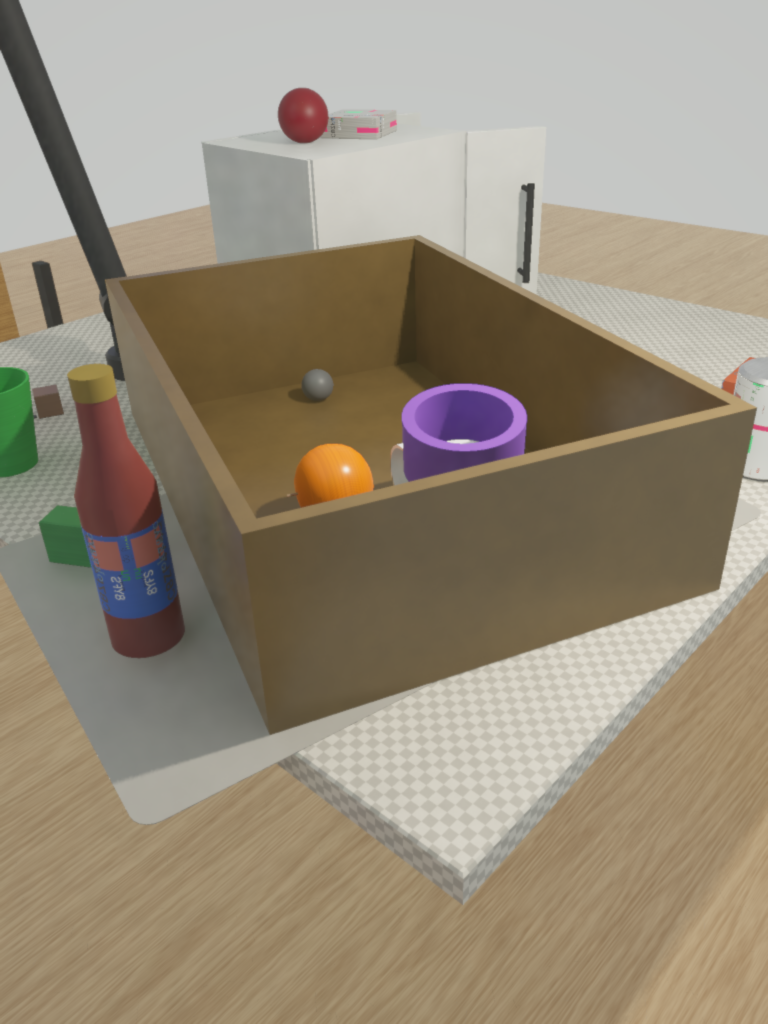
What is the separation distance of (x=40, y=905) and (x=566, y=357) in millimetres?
1202

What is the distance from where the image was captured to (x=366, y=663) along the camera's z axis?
621 millimetres

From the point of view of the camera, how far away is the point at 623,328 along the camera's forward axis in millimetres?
1298

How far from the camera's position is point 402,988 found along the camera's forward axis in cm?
126.5

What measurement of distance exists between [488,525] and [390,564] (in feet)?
0.247

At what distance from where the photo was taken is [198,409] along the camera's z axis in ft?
3.577

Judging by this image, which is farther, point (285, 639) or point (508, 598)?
point (508, 598)

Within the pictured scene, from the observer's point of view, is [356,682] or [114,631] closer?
[356,682]

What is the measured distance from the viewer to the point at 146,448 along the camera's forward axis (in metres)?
1.011

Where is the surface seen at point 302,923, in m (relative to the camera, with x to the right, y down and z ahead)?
(-0.127, 0.641, 1.358)

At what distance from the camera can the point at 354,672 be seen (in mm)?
621

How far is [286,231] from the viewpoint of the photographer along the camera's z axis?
1.124 meters

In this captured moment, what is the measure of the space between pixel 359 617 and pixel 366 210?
2.300 ft

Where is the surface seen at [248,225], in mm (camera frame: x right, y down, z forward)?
(-184, -388, 1180)

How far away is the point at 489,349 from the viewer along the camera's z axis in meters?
0.999

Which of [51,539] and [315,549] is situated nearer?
[315,549]

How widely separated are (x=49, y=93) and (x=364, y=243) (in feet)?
1.314
